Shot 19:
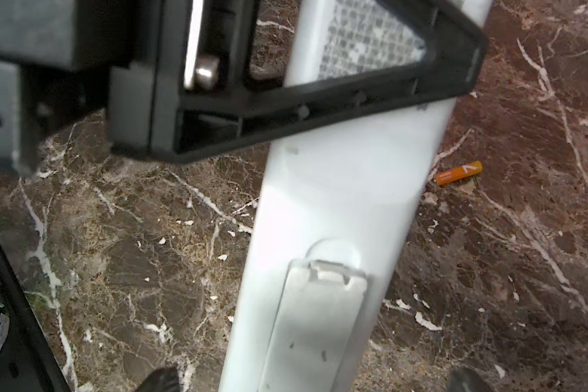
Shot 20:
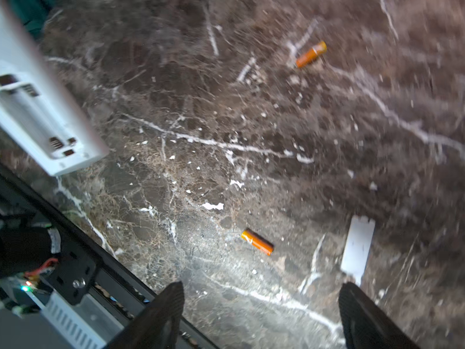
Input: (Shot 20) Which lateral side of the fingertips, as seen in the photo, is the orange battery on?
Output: Right.
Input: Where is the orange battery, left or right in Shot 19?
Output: Right.
